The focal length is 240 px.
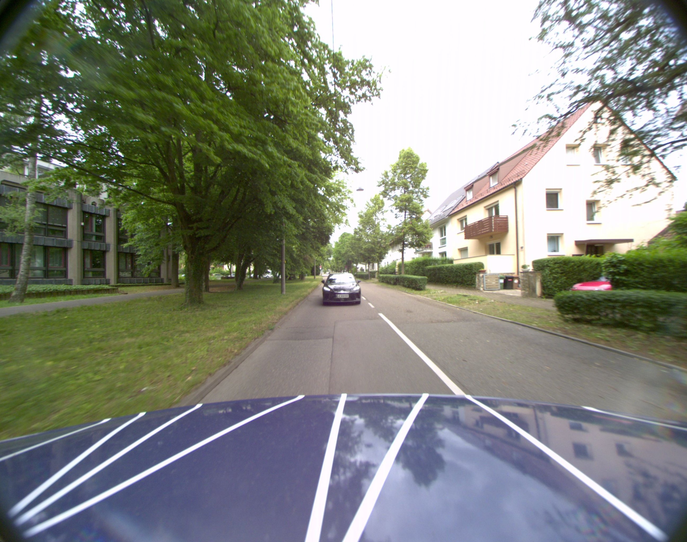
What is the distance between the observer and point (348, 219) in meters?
45.4

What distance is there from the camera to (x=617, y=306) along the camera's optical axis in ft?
16.3

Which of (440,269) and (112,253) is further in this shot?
(112,253)

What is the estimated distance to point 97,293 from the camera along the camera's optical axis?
54.1 ft

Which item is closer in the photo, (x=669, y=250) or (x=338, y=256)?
(x=669, y=250)

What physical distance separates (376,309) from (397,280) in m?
12.7

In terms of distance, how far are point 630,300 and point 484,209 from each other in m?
16.4

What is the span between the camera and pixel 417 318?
828cm

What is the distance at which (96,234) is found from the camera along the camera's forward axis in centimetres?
2110

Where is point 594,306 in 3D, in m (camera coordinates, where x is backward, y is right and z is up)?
(-5.39, 5.58, -0.73)

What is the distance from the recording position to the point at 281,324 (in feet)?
25.0

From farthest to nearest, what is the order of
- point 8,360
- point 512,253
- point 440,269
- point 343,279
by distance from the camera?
point 440,269 > point 512,253 > point 343,279 > point 8,360

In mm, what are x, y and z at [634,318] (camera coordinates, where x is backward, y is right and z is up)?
(-4745, 5688, -880)

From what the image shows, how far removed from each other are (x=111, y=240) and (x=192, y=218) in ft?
63.3

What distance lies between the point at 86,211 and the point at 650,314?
106 ft

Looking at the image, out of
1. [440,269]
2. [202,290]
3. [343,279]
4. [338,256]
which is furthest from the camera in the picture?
[338,256]

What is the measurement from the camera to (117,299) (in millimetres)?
14116

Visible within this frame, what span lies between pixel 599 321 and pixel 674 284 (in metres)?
3.60

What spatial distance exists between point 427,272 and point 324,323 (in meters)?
17.8

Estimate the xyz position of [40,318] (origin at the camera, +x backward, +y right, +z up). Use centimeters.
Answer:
(-876, -1104, -162)

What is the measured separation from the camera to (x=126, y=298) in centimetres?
1446

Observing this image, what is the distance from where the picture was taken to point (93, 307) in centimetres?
1099

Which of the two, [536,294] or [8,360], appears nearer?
[8,360]
